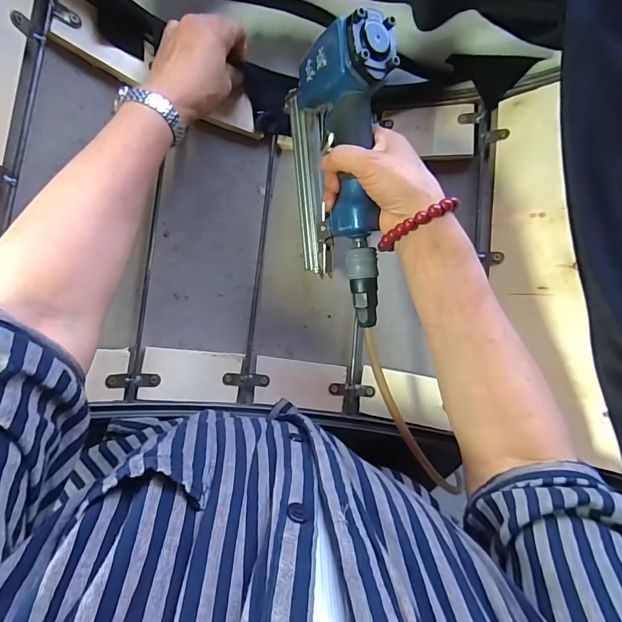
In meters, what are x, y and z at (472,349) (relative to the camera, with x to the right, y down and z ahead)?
(0.121, 0.028, 0.304)

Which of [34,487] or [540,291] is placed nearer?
[34,487]

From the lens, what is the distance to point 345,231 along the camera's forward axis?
333 millimetres

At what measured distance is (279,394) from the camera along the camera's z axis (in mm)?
420

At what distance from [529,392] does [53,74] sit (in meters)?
0.445

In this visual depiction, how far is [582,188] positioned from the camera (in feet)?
1.092

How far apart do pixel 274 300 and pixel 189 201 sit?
14.0 cm

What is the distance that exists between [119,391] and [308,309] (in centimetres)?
20.8

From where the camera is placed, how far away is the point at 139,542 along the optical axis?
157 mm

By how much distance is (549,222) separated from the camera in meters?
0.368

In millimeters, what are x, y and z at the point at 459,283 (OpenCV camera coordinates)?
(110, -22, 297)

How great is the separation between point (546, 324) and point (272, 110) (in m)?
0.350

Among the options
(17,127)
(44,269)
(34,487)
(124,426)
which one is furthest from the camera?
(124,426)

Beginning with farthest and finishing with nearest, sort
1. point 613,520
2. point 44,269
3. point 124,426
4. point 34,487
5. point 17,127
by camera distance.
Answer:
point 124,426
point 17,127
point 613,520
point 44,269
point 34,487

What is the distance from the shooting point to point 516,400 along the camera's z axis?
29.6cm

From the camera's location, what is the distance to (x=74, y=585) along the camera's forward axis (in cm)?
14.2

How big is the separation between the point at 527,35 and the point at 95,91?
40.5 cm

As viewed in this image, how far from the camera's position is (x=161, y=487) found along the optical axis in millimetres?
185

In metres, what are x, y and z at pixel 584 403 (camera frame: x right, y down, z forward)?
(0.225, 0.075, 0.342)

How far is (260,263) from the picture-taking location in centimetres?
42.2

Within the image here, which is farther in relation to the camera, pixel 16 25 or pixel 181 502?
pixel 16 25

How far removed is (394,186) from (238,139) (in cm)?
21.2
